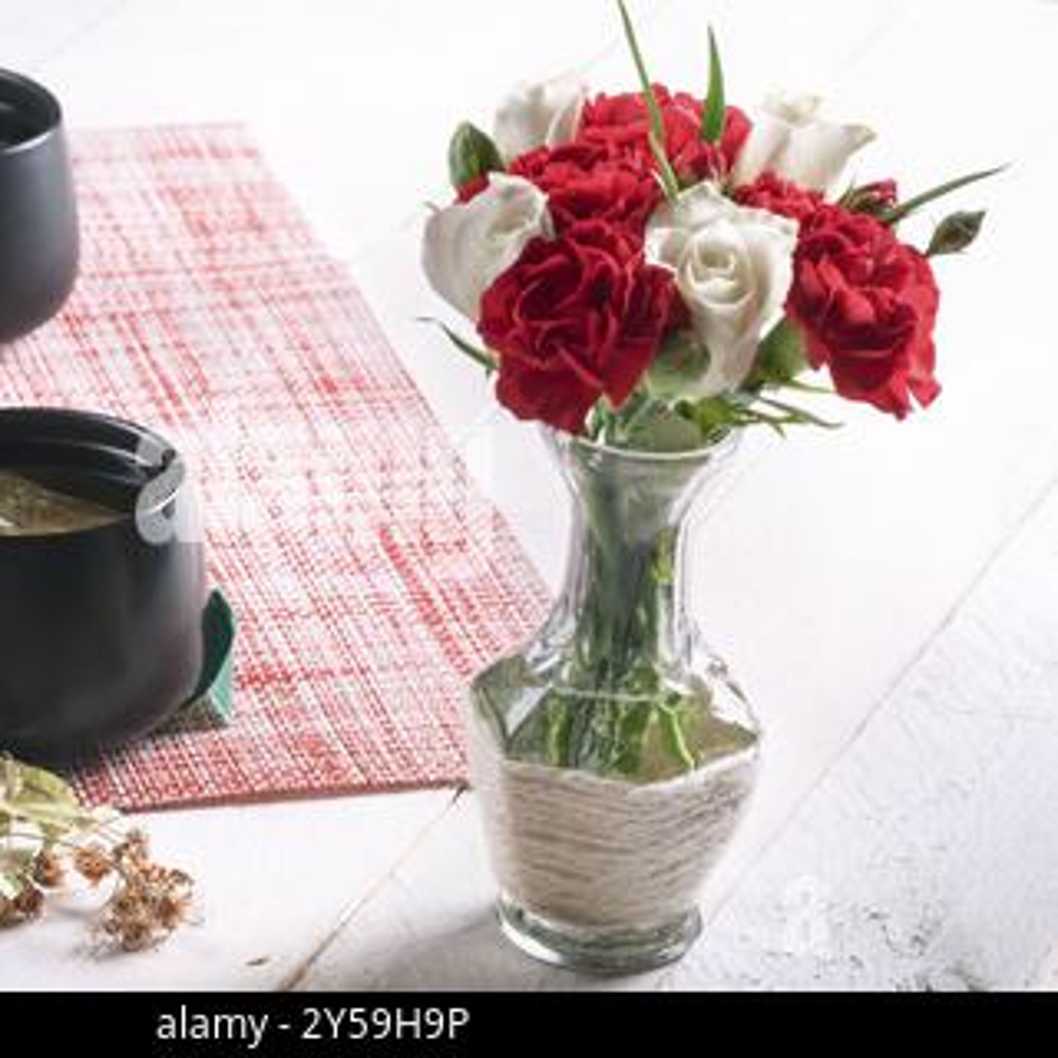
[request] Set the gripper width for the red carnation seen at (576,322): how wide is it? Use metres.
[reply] Probably around 0.05 m.
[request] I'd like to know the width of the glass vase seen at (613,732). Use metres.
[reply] About 0.08 m.
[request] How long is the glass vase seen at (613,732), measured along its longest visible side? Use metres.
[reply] Best guess, 0.13 m.
